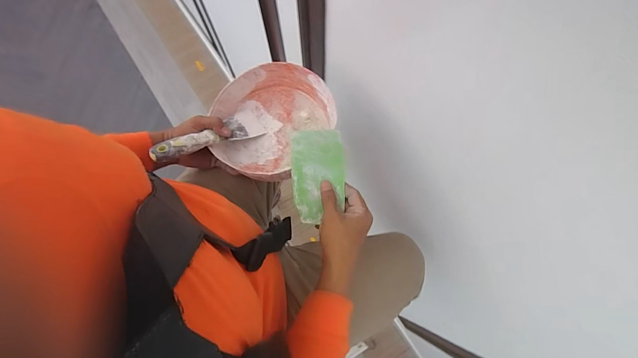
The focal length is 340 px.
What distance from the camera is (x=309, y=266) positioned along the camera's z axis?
1.997 ft

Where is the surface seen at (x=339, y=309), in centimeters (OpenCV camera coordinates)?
(2.6, 16.6, 43.0)

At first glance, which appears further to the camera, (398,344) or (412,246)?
(398,344)

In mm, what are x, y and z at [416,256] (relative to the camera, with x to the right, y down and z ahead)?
(187, 149, 649)

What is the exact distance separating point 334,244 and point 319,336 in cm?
12.0

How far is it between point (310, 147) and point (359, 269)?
0.841 feet

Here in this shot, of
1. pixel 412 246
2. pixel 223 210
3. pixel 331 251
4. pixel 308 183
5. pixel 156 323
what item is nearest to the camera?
pixel 156 323

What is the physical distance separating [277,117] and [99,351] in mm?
488

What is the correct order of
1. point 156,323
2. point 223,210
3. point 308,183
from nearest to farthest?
point 156,323 → point 223,210 → point 308,183

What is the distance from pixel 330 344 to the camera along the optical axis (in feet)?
1.340

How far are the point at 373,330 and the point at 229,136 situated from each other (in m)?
0.468

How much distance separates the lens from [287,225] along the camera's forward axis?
0.503 m

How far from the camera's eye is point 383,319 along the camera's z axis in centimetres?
66.6

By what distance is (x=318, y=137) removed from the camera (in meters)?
0.523

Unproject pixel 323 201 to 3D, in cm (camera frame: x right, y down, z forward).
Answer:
(0.6, 3.3, 50.2)

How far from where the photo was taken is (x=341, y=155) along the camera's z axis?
52.4 cm

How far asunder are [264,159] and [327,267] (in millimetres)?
230

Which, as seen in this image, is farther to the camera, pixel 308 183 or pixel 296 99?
pixel 296 99

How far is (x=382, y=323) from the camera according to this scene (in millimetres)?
673

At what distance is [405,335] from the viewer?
7.029ft

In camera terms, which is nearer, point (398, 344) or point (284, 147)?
point (284, 147)

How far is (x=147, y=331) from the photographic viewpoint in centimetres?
18.9

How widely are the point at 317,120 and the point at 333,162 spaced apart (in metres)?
0.118
